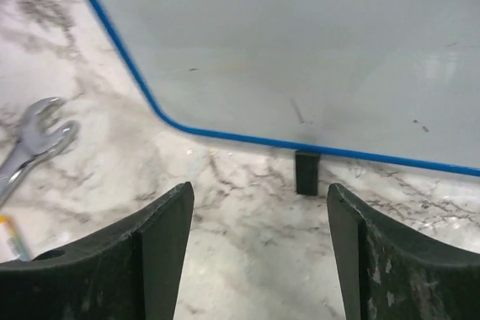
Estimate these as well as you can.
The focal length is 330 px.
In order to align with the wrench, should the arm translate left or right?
left
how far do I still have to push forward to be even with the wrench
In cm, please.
7.4
